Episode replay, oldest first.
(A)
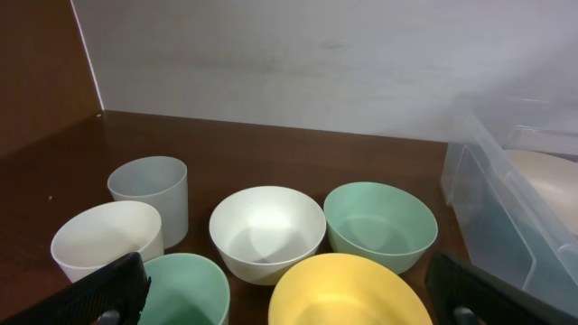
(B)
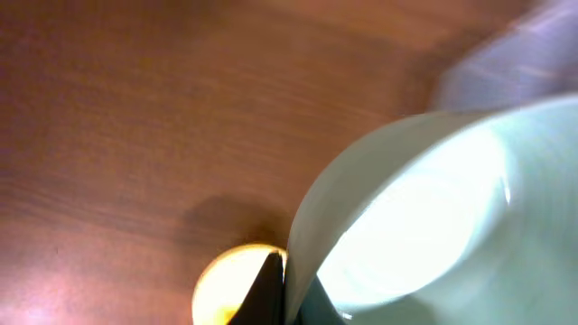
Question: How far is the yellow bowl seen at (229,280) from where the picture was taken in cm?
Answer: 30.4

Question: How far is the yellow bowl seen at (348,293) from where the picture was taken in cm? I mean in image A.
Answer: 26.5

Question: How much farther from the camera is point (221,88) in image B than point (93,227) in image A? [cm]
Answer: 6.2

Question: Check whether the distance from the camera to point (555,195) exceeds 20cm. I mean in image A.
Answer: yes

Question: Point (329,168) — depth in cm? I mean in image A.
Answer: 49.3

